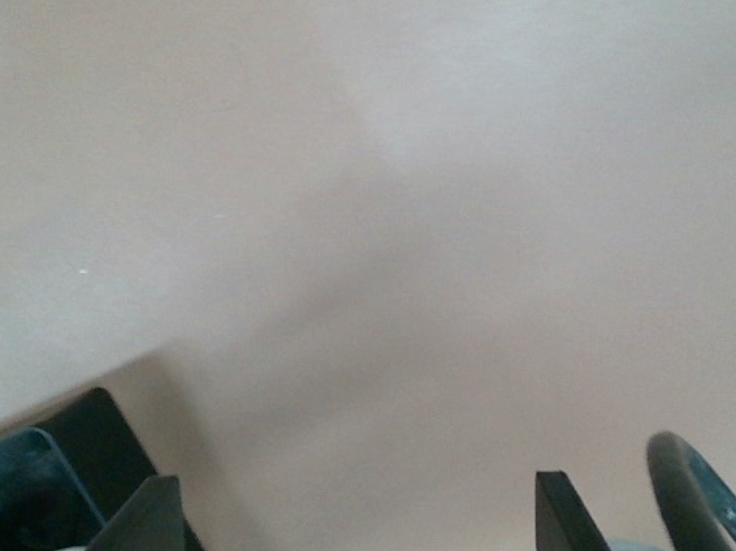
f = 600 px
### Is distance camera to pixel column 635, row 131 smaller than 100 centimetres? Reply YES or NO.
YES

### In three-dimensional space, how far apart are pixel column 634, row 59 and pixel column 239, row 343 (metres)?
0.414 metres

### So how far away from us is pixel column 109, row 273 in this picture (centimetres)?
55.2 centimetres

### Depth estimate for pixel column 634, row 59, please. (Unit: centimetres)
46.4 centimetres

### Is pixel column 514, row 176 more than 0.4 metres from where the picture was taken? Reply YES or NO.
YES

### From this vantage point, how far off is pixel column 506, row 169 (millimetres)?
495 millimetres

